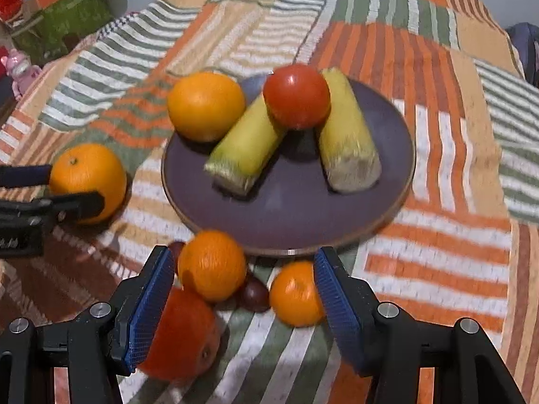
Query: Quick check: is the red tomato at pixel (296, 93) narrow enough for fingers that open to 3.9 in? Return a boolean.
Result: true
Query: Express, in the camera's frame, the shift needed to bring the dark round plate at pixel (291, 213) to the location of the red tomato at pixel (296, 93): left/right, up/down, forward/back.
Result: 0.1 in to the right, then 3.0 in up, then 0.4 in back
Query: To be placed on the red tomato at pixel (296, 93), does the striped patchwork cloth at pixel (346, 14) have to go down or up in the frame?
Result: down
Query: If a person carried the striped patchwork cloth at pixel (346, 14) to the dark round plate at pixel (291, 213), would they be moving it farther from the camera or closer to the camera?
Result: closer
